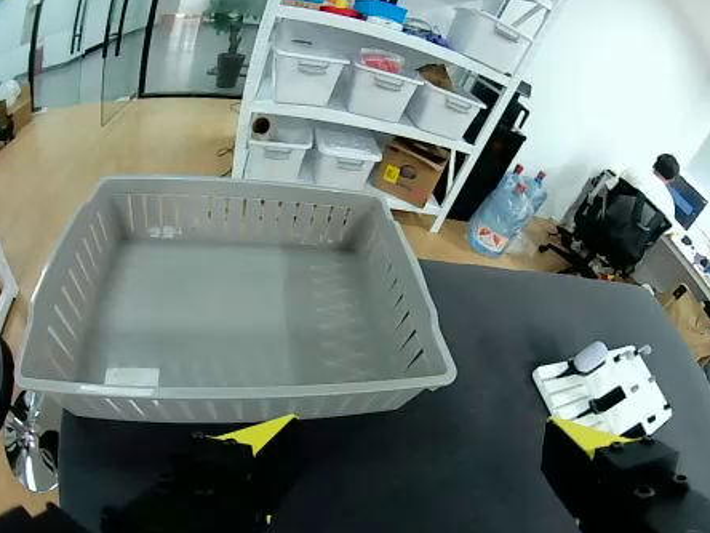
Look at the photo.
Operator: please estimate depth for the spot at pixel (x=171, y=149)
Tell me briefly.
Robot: Somewhere near 1.88m.
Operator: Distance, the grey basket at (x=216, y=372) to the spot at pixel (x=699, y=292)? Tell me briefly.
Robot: Best guess: 2.96m.
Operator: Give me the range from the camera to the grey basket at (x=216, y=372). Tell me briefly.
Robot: About 0.27m from the camera.
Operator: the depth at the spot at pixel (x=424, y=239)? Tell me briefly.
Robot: 1.86m.
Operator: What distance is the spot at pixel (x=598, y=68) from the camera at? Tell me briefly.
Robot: Estimated at 1.59m.
